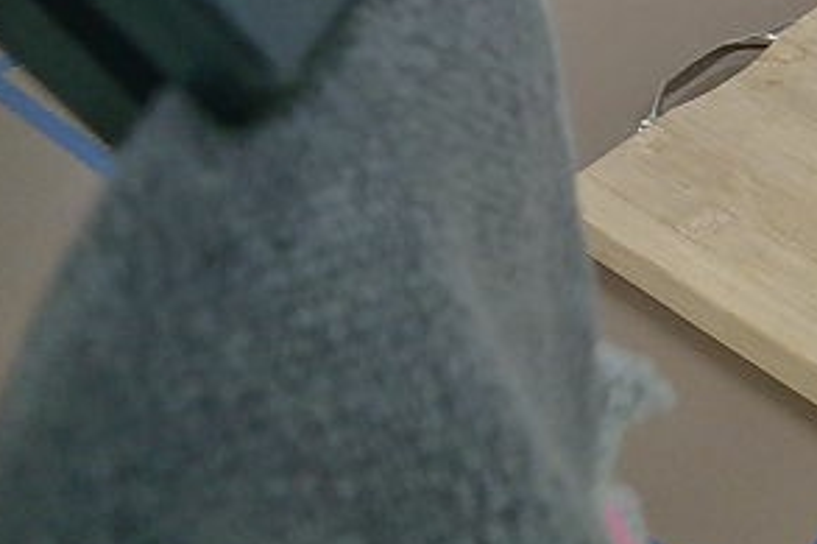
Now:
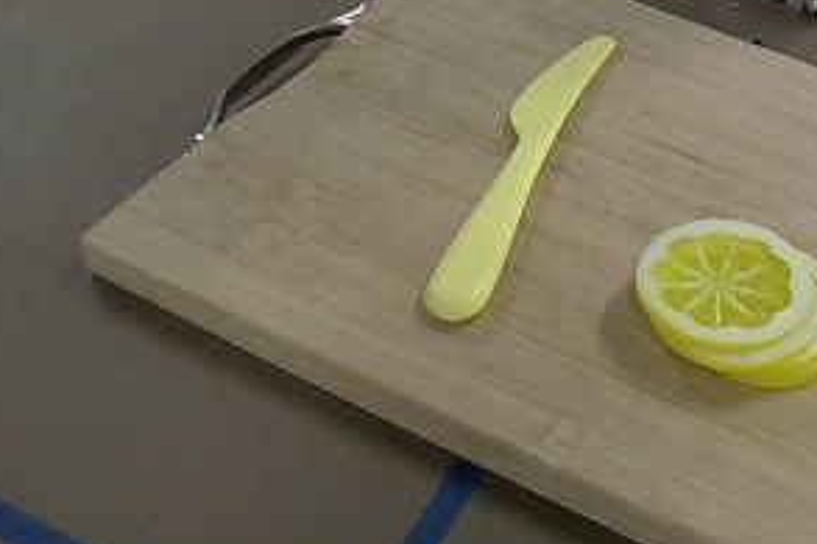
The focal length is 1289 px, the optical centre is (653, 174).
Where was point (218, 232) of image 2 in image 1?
[666, 209]
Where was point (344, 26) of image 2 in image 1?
[770, 40]
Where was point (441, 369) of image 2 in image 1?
out of view
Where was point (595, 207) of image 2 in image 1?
out of view
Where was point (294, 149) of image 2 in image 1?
[731, 144]
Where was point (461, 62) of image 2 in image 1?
out of view
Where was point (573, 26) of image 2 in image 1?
out of view
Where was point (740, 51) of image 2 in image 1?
out of view
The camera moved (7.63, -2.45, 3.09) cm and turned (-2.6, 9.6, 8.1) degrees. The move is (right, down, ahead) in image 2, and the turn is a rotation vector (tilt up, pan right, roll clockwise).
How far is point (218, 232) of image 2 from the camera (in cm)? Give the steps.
In image 1: (666, 209)
Lens distortion: small
With the camera's turn undone = (666, 209) rotated by (2.6, -9.6, -8.1) degrees = (450, 164)
Parallax in x = 450 - 218 = 232 px
Pixels from centre = 450 - 653 = -203 px
Depth = (focal length * move right - pixels from centre * move ahead) / parallax = (1289 * 7.63 - (-203) * 3.09) / 232 = (9835.07 - (-627.27)) / 232 = 10462.34 / 232 = 45.1 cm
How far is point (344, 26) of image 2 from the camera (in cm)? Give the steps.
In image 1: (770, 40)
Lens distortion: small
With the camera's turn undone = (770, 40) rotated by (2.6, -9.6, -8.1) degrees = (530, -19)
Parallax in x = 530 - 344 = 186 px
Pixels from centre = 530 - 653 = -123 px
Depth = (focal length * move right - pixels from centre * move ahead) / parallax = (1289 * 7.63 - (-123) * 3.09) / 186 = (9835.07 - (-380.07)) / 186 = 10215.14 / 186 = 54.9 cm
